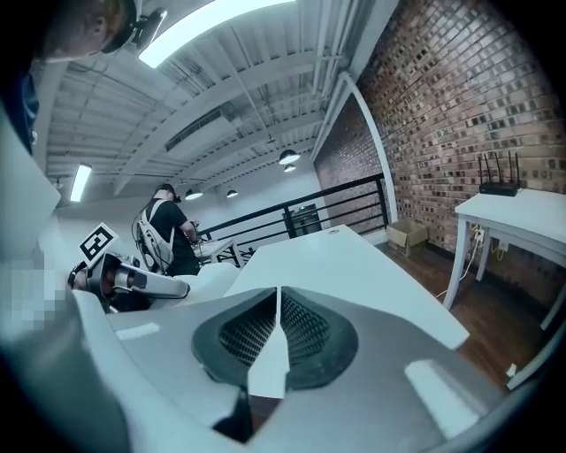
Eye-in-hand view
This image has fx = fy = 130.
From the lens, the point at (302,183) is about 4601mm away.
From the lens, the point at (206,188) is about 4458mm away.
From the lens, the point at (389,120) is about 1071mm away.
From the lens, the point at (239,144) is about 2973mm away.
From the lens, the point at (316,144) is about 3858mm away.
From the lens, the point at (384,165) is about 1352mm away.
